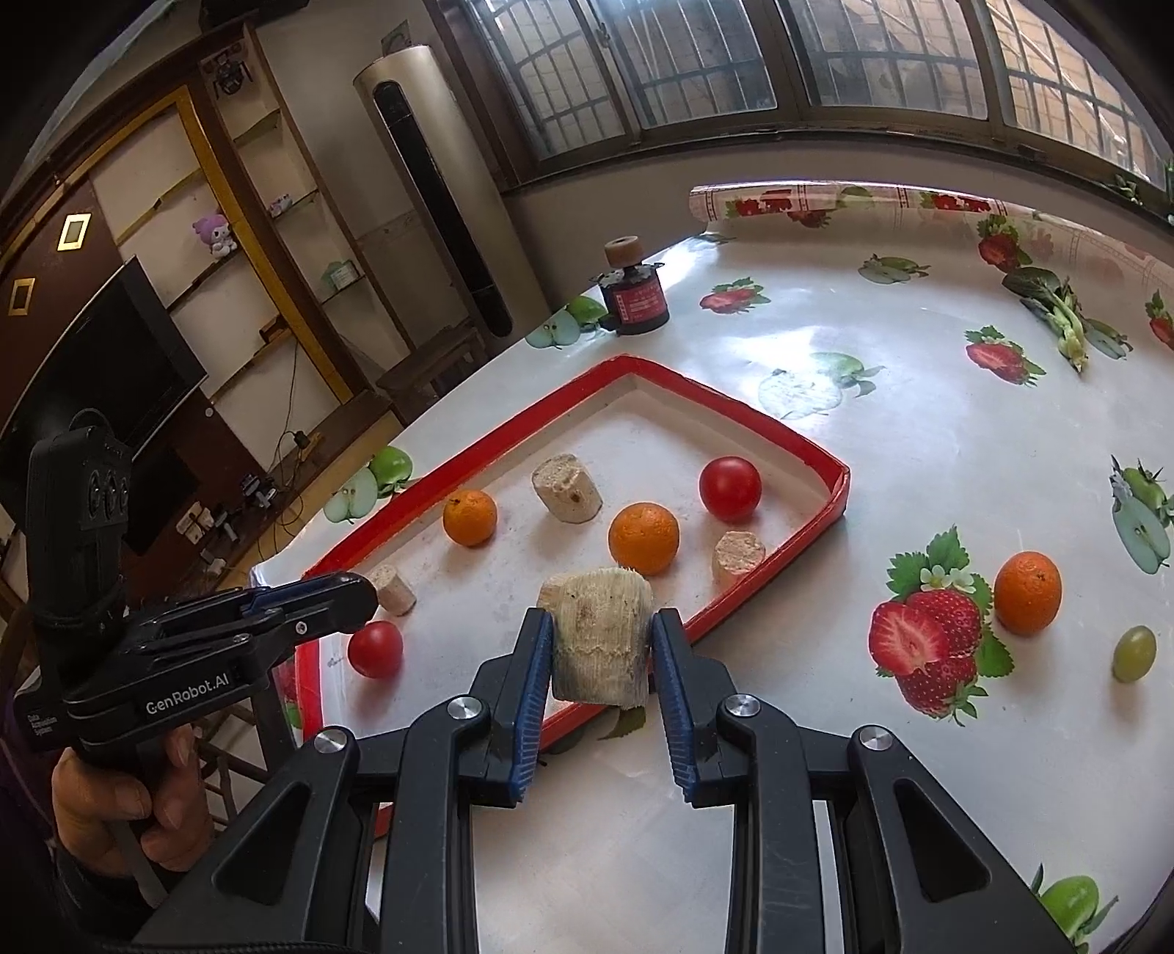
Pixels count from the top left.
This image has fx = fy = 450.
Q: where is the red-rimmed tray at 625,395 relative to the pale chunk at 564,485 in camera left/right, up/down, forward/back terms?
Options: right 0.039 metres / down 0.073 metres / forward 0.094 metres | right 0.039 metres / up 0.073 metres / forward 0.094 metres | left 0.039 metres / down 0.073 metres / forward 0.094 metres | left 0.039 metres / up 0.073 metres / forward 0.094 metres
A: right 0.039 metres / up 0.073 metres / forward 0.094 metres
Q: Is the pale chunk at 564,485 narrow enough for fingers limited to a 0.063 metres opening?
Options: Yes | No
A: Yes
